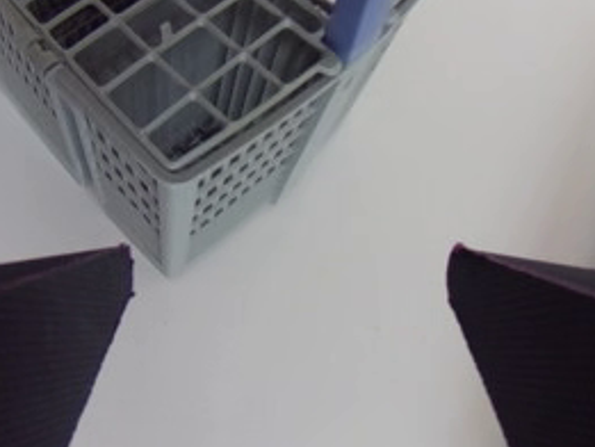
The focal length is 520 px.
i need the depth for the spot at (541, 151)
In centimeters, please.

Estimated at 31.7 cm.

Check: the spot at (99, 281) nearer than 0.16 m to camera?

Yes

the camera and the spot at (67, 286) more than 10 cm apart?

No

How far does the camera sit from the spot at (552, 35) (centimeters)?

It's about 36.9 cm away.

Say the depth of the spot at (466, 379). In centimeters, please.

The camera is 25.0 cm from the spot at (466, 379).

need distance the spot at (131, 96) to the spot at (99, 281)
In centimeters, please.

Somewhere around 6.8 cm.

